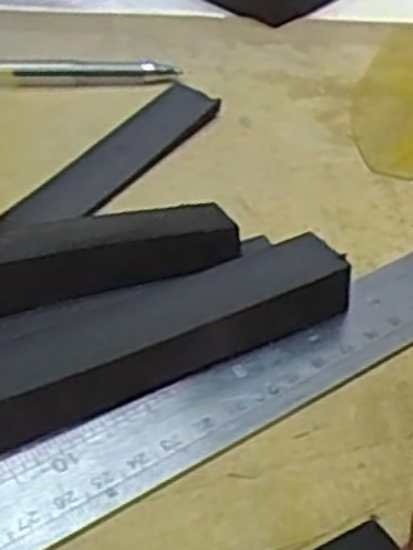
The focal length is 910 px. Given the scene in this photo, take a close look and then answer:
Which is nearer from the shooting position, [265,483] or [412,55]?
[265,483]

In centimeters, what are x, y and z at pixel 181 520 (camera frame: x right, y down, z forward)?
(-0.6, 5.9, 22.2)

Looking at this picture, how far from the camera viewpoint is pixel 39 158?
34.5 cm

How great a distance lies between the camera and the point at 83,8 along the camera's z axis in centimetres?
45.6

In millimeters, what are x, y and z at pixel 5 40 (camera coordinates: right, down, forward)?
(-94, -110, 430)

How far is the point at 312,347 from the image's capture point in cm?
26.4

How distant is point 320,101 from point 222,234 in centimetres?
12.4

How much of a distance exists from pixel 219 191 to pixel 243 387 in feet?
0.324

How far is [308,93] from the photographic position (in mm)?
385

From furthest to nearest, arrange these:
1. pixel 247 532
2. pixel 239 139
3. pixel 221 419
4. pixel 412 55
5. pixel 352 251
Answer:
pixel 412 55 > pixel 239 139 > pixel 352 251 > pixel 221 419 > pixel 247 532

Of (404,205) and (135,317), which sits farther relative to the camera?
(404,205)

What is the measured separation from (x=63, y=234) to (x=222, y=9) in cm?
21.7

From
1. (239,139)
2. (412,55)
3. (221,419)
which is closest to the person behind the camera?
(221,419)

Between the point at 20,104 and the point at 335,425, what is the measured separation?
0.674ft

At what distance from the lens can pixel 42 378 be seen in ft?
0.760

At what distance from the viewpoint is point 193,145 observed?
0.349 meters

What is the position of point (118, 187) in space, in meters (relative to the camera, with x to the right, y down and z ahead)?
(-0.031, -0.031, 0.326)

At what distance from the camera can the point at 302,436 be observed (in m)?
0.241

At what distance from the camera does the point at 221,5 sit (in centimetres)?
45.2

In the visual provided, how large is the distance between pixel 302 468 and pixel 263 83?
0.206 meters

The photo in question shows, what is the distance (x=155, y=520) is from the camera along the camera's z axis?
0.727ft

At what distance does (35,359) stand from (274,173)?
0.443 feet

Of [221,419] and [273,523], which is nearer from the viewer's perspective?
[273,523]
